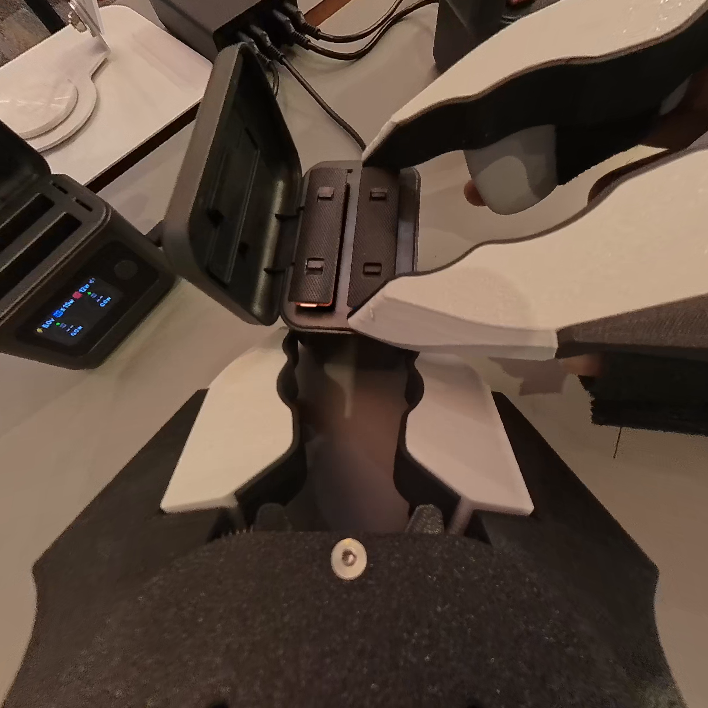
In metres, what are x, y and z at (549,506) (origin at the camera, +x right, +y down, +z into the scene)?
(0.040, 0.031, 0.062)

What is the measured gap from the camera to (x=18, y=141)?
126mm

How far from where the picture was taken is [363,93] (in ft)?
0.66

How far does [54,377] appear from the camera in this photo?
0.520ft

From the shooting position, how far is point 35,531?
13.6cm

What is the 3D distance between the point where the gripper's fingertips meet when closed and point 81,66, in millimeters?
301

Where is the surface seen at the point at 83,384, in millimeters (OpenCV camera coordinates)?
(-142, 16, 156)

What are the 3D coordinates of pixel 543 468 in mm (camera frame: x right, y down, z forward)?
(44, 27, 69)

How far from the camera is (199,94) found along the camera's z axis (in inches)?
8.26

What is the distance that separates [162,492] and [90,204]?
0.437 ft

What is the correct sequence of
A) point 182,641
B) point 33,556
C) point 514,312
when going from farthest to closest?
point 33,556, point 514,312, point 182,641

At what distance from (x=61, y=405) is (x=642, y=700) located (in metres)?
0.22

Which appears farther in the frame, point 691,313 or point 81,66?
point 81,66

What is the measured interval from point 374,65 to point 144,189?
0.18 m

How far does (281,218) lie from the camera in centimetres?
11.8

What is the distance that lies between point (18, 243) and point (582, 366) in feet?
0.68

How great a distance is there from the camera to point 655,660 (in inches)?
1.69

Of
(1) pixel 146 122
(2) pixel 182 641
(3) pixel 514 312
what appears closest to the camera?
(2) pixel 182 641

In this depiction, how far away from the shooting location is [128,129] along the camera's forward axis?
8.08 inches

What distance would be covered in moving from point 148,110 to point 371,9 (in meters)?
0.18

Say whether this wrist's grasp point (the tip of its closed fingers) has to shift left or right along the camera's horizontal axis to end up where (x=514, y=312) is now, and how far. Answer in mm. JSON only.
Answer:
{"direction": "right", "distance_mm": 35}

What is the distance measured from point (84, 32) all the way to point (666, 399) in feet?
1.39

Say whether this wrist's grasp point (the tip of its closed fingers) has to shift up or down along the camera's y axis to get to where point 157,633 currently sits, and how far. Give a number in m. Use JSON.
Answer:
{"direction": "down", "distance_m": 0.048}

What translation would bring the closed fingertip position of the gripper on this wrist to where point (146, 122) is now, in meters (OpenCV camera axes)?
(-0.143, -0.151, 0.062)

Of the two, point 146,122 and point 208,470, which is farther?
point 146,122

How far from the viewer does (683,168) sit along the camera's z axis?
0.173 feet

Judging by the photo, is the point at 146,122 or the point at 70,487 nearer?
the point at 70,487
